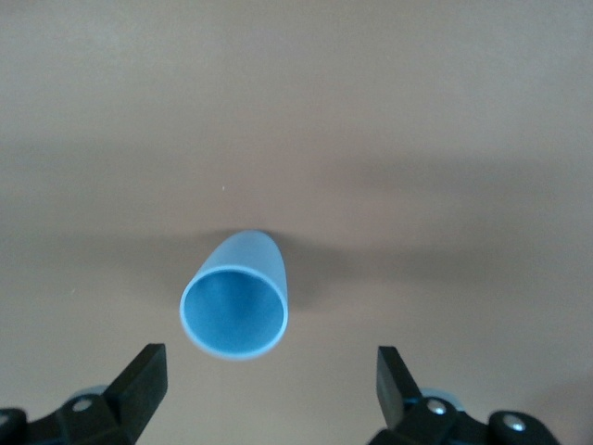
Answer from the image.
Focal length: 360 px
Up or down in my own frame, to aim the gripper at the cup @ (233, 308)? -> It's down.
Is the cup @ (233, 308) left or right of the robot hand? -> Confirmed: left.
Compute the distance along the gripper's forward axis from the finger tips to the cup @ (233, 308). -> Around 158 millimetres forward.
